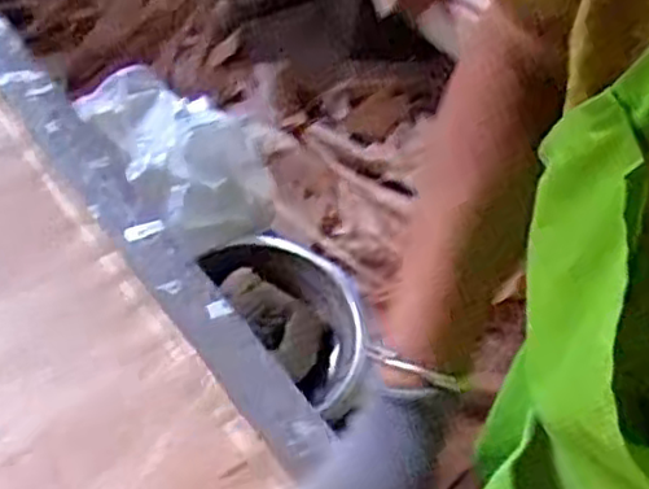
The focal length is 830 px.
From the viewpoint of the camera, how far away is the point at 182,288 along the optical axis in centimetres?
61.4

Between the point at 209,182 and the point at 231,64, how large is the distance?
1.47 meters

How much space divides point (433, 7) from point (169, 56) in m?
0.73

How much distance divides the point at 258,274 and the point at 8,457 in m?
0.26

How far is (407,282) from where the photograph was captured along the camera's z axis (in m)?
1.53

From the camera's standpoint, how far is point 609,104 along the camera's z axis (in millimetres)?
282

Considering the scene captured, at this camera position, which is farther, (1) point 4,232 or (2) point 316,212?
(2) point 316,212

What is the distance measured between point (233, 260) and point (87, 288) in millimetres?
146

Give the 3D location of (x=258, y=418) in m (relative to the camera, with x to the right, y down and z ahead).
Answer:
(-0.045, 0.117, 0.555)

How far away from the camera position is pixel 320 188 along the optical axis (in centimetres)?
161.8

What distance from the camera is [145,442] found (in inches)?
20.87

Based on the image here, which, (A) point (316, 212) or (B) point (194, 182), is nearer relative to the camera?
(B) point (194, 182)

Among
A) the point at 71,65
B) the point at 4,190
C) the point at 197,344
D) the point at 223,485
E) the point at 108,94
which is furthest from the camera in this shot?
the point at 71,65

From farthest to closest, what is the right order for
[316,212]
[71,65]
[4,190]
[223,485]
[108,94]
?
[71,65]
[316,212]
[108,94]
[4,190]
[223,485]

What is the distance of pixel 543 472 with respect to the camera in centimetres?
48.6

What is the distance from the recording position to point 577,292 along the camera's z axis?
32.4 cm

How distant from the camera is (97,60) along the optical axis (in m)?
1.97

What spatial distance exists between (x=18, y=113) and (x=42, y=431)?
12.53 inches

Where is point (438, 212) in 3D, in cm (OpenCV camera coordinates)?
(21.5, -6.2, 165.1)

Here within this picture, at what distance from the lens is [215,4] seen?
218.3cm

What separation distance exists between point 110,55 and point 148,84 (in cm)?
141.7

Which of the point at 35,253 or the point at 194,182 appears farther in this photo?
the point at 194,182

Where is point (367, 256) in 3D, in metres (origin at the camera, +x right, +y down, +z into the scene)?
(0.076, 0.022, 1.564)
